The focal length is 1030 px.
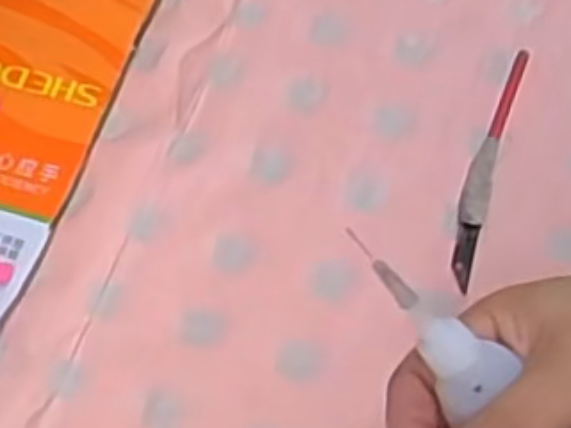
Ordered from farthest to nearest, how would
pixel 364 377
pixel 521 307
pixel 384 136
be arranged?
pixel 384 136 → pixel 364 377 → pixel 521 307

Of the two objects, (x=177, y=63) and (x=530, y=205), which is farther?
(x=177, y=63)

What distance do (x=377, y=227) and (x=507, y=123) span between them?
0.245 ft

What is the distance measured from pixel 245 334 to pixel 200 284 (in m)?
0.030

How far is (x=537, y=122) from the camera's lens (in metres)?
0.459

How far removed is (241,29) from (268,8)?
18 mm

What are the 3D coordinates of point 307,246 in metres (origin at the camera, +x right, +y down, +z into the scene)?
(0.010, 0.015, 0.453)

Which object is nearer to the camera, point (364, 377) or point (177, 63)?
point (364, 377)

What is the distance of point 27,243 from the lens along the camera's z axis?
44.8 cm

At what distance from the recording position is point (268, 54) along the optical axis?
0.498 meters

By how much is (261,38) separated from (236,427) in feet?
0.631

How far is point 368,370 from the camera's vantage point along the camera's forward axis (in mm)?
426

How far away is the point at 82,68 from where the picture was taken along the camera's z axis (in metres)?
0.486

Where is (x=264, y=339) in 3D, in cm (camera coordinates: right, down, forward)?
(-0.9, 5.4, 43.7)

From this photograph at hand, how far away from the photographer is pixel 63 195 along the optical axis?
0.464 meters

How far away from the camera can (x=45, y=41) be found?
496mm

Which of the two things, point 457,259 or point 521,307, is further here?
point 457,259

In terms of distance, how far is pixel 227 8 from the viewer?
516mm

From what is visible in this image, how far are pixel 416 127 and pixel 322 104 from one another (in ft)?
0.149

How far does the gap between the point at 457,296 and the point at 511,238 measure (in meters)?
0.034

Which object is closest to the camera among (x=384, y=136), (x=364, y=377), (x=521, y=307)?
(x=521, y=307)

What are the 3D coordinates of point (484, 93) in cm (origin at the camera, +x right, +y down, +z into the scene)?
(9.2, -5.5, 47.9)

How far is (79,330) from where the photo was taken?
1.434 ft
